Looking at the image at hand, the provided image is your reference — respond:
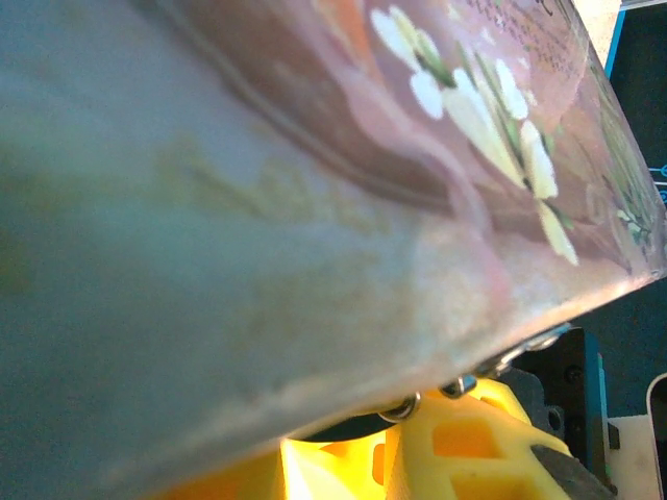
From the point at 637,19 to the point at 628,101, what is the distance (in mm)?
120

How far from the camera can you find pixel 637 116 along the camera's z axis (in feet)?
1.90

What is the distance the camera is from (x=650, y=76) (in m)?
0.57

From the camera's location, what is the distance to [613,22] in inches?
21.36

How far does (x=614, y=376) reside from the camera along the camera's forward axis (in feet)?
1.89

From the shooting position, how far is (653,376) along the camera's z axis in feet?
1.79

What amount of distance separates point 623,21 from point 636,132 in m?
0.17

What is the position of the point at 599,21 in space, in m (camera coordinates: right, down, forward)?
(0.334, -0.286, 0.503)

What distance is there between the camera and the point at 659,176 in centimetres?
55.7

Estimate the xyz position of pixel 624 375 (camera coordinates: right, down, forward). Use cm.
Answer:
(41.2, 17.8, 56.8)

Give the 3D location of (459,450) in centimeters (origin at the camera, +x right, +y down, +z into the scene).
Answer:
(1.9, 3.0, 6.1)

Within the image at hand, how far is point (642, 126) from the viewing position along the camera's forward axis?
1.886ft

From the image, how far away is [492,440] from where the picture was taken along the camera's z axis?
0.206 feet

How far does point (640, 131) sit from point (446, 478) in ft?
2.30

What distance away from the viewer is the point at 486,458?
5.8 centimetres
